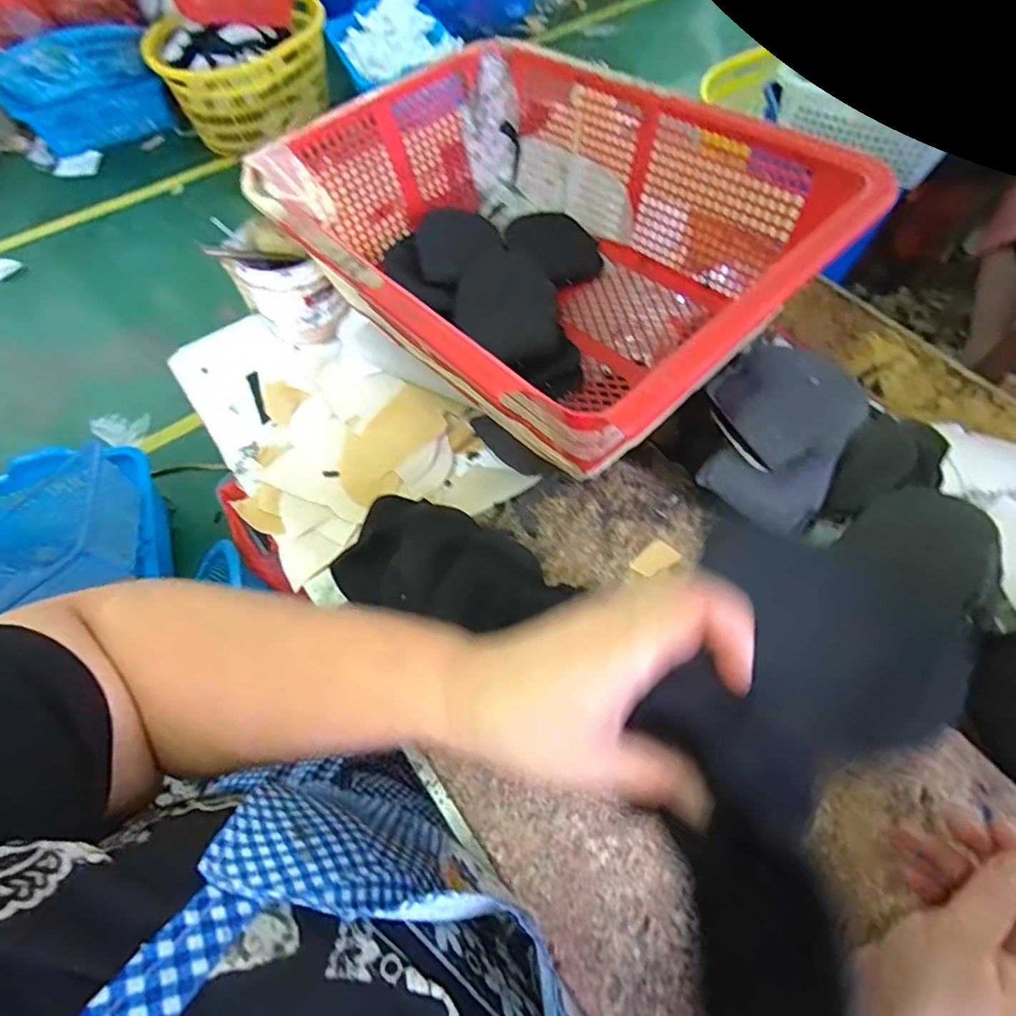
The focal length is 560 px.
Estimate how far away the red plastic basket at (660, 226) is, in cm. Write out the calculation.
Edge pixels: (328, 110), (649, 435)
True size ≈ 34.9 cm
Size in pixels = √((649 - 328)² + (435 - 110)²) = 457 px
Distance = focal length · true size / size in pixels = 560 · 34.9 / 457 = 42.8 cm
